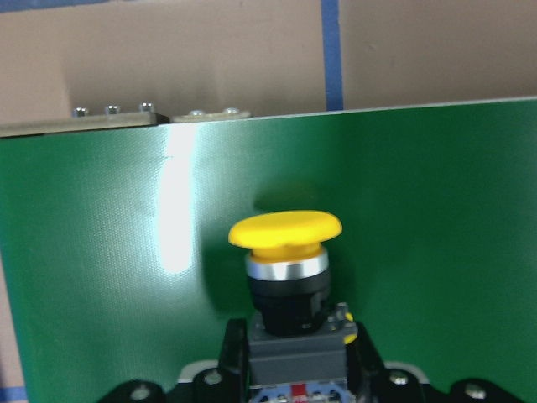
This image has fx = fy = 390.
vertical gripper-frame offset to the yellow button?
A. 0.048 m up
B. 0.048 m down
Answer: A
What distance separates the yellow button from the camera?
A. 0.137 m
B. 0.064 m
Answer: A
